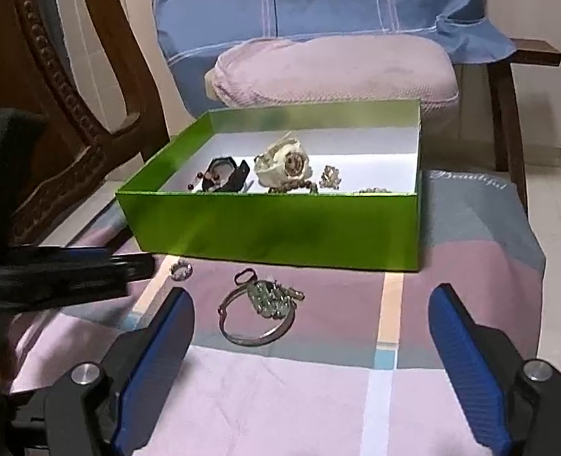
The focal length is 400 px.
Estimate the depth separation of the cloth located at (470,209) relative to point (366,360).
9.4 centimetres
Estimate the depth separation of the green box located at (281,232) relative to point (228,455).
10.7 centimetres
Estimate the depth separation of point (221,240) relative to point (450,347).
24.7 centimetres
